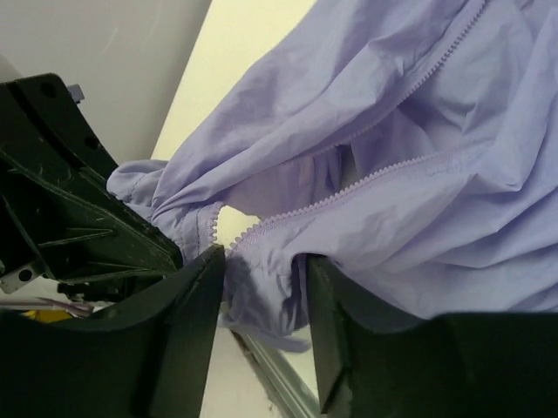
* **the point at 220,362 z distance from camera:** 41.8 cm.
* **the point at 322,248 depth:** 12.9 cm.
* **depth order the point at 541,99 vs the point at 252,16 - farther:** The point at 252,16.
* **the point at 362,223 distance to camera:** 13.7 cm.
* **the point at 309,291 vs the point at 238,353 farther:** The point at 238,353.
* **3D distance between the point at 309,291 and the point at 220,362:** 35.1 cm.
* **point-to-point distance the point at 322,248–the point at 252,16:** 51.4 cm.
